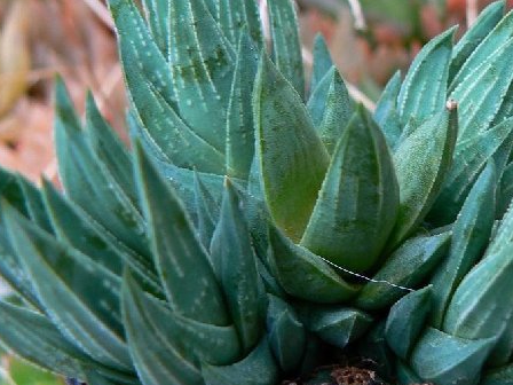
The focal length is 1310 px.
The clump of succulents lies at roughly 8.5 in from the camera.
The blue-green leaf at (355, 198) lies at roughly 7.9 in from the camera.
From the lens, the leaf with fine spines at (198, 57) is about 8.8 in away.
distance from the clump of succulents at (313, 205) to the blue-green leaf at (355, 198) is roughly 0.6 in
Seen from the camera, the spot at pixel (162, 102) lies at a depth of 8.9 in.
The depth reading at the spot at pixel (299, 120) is 8.1 in.
